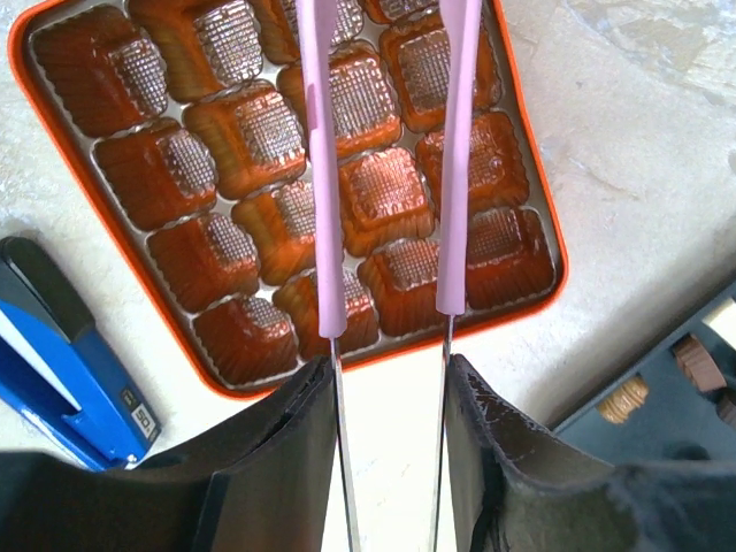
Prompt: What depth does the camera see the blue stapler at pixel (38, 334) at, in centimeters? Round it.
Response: about 28 centimetres

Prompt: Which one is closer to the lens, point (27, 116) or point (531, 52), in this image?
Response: point (531, 52)

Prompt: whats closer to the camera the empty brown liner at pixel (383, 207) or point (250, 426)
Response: point (250, 426)

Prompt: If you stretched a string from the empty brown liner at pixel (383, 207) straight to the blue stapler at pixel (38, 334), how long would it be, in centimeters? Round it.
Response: about 20 centimetres

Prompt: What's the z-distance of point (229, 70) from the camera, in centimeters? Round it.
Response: about 21 centimetres

